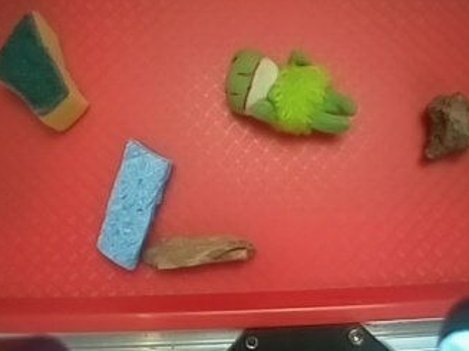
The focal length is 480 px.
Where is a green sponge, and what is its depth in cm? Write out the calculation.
Location: (38, 69)
Edges: (9, 37), (84, 112)
Size in the image = √((84 - 9)² + (112 - 37)²) = 106 px
Real size ≈ 5.7 cm
Depth = focal length · real size / size in the image = 480 · 5.7 / 106 = 25.8 cm
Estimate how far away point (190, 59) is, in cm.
28.5
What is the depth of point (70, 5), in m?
0.286
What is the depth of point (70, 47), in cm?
28.4
